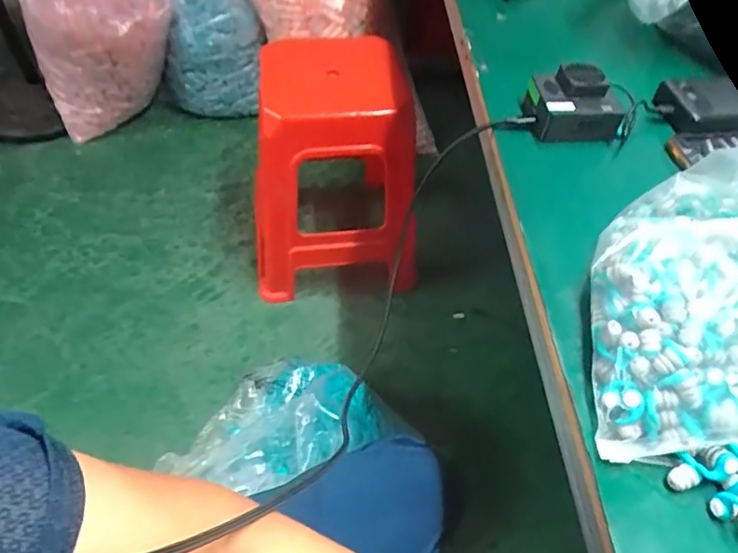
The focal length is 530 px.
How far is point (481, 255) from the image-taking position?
4.103 feet

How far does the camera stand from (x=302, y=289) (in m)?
1.244

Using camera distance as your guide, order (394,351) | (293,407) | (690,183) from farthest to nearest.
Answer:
(394,351), (293,407), (690,183)

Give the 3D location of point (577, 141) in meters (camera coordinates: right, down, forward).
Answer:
(0.200, -0.130, 0.508)

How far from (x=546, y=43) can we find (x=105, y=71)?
1.314 metres

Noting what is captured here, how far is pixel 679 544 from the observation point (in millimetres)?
298

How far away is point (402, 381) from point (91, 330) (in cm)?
73.5

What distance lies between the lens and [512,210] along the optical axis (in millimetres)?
457

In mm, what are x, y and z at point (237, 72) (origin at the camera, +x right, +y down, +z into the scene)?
(-330, -512, 1323)

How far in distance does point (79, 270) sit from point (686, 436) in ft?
4.520

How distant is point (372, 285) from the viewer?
4.078 feet

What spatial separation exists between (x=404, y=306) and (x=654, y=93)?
2.356 ft

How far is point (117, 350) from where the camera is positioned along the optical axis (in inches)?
47.80

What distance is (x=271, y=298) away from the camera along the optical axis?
1257mm

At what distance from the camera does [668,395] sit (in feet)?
1.052

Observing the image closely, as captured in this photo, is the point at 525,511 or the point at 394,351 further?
the point at 394,351

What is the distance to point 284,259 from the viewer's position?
1177 mm

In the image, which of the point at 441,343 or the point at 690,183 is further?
the point at 441,343

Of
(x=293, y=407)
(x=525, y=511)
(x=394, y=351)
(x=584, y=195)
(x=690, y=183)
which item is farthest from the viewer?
(x=394, y=351)

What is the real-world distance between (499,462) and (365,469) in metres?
0.606

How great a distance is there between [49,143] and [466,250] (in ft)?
4.311

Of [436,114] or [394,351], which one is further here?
[436,114]

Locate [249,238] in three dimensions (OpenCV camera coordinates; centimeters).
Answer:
(-31.0, -9.8, 136.9)
